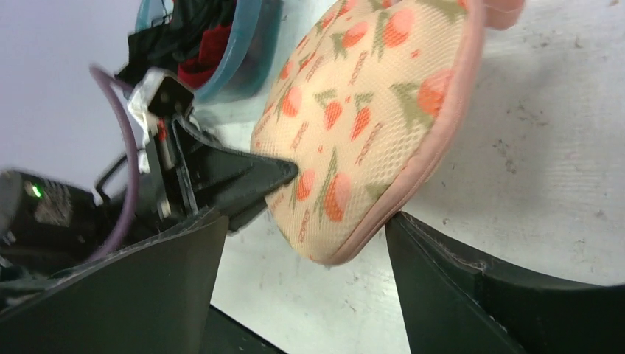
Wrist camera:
Quick one: the point at (476, 269) nearer the lens than the point at (466, 196)? Return JSON.
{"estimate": true}
Looking at this photo, is the point at (441, 212) or the point at (398, 149) farther from where the picture was taken? Return JSON.
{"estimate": "point at (441, 212)"}
What's the range from the camera to the point at (116, 42)? Report lengths in cm. Round it. Return JSON.
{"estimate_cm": 72}
